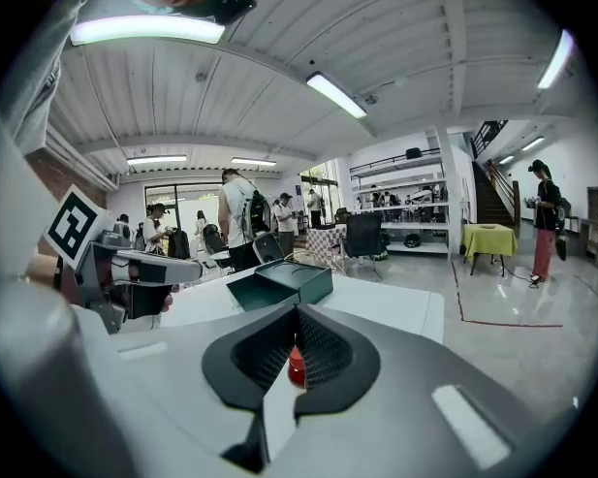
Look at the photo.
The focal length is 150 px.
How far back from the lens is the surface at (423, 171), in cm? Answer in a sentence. Relative to the camera, the surface at (423, 171) sits at a depth of 492.3 centimetres.
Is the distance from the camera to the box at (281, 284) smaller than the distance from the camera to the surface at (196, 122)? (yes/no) Yes
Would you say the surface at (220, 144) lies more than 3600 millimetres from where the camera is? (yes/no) No
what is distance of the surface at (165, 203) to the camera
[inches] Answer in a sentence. Along the camera's viewing axis, the surface at (165, 203) is 134.6 inches out.
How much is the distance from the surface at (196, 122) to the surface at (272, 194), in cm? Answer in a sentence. The 3D distance between the surface at (196, 122) and the surface at (272, 194) comes to 340.9 centimetres.
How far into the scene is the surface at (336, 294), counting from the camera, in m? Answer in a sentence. The distance between the lens and the surface at (336, 294) is 0.420 metres.
